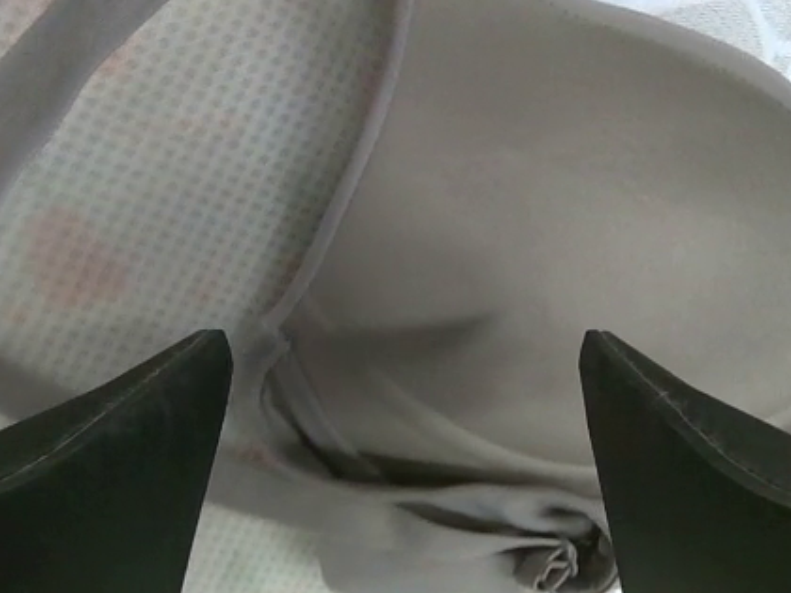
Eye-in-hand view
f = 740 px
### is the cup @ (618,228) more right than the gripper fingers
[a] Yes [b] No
[a] Yes

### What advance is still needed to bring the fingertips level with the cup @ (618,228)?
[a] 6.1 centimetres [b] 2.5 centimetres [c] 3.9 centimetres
[b] 2.5 centimetres

